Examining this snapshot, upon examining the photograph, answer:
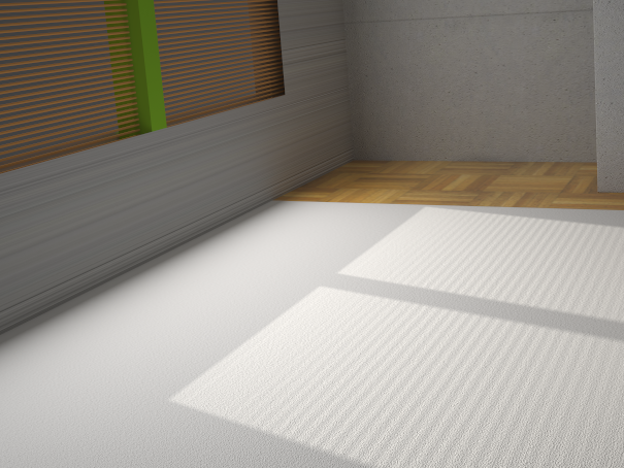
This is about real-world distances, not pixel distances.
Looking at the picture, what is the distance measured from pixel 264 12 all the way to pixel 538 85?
6.74 ft

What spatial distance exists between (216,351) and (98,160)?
1369 mm

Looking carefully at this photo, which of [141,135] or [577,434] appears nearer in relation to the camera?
[577,434]

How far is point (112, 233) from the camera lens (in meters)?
4.60

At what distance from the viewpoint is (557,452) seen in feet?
8.55

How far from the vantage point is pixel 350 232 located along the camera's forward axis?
5.11 metres

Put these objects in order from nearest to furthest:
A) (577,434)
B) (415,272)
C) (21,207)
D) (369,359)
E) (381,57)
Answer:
(577,434) → (369,359) → (21,207) → (415,272) → (381,57)

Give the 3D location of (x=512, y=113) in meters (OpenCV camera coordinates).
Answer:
(1.48, -0.88, 6.60)

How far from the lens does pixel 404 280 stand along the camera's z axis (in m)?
4.20

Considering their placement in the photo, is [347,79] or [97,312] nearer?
[97,312]

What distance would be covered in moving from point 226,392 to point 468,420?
2.81 ft

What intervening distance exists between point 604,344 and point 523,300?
0.56m

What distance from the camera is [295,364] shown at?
3.38 meters

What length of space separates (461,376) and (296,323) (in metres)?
0.87

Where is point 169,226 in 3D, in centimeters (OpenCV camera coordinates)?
(-77, -5, 503)

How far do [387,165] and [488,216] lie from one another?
1857 millimetres

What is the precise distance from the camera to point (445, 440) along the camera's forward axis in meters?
2.73

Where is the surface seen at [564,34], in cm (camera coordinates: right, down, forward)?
(179, -141, 629)

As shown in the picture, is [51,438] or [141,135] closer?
[51,438]

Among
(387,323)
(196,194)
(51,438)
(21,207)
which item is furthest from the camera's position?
(196,194)

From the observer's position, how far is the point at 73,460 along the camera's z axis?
2.84 meters

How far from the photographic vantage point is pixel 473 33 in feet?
21.5

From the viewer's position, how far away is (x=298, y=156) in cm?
638
